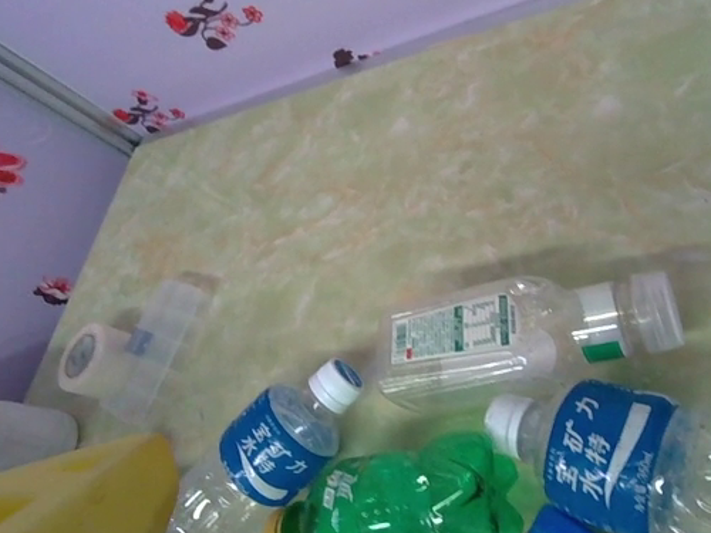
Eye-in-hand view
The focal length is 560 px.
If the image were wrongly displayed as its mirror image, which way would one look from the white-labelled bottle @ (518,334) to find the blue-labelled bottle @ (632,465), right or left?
left

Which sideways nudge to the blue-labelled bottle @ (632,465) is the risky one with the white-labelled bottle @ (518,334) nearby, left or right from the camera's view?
left

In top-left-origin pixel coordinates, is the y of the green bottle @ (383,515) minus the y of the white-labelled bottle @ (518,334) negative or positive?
positive

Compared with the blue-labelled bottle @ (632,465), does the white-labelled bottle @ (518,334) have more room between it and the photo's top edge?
no

